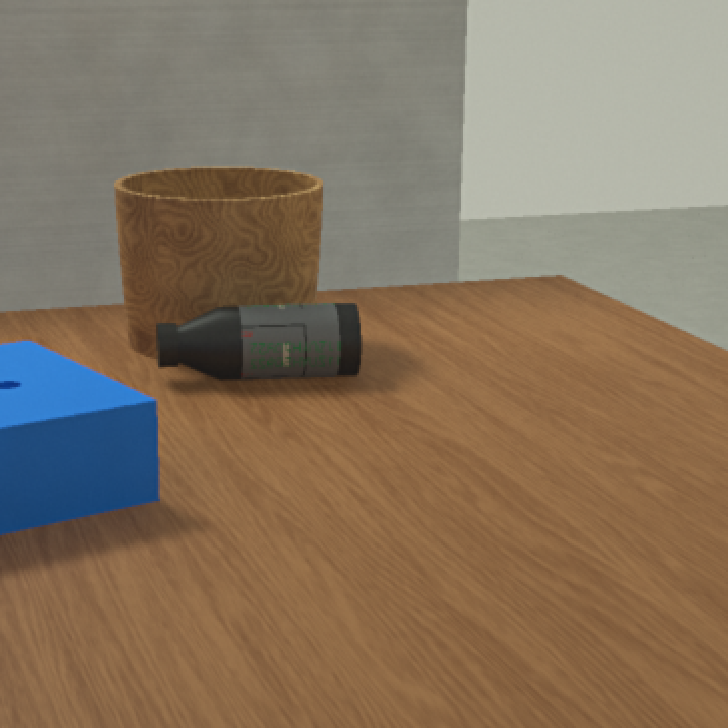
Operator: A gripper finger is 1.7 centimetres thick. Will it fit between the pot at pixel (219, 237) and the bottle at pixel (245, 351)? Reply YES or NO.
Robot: NO
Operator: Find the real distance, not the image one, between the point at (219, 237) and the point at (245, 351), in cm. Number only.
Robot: 8.8
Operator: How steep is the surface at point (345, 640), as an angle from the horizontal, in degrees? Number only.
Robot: 0
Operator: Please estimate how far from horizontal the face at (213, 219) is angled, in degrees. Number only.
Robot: 88
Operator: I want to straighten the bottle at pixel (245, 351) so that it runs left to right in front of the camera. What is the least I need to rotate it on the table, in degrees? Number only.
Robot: 10
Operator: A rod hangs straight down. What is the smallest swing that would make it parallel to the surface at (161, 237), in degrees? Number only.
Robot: 3
